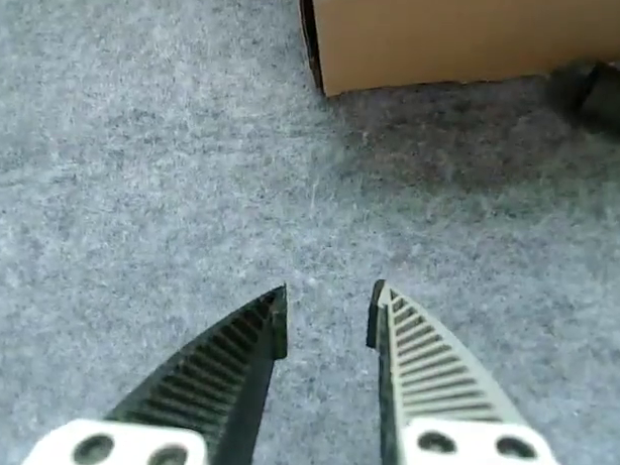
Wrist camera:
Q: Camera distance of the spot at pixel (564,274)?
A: 14.7 cm
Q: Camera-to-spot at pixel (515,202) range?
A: 15.1 cm
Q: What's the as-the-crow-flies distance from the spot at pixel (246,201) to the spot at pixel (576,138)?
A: 11.0 cm
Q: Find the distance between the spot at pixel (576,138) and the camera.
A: 15.2 cm
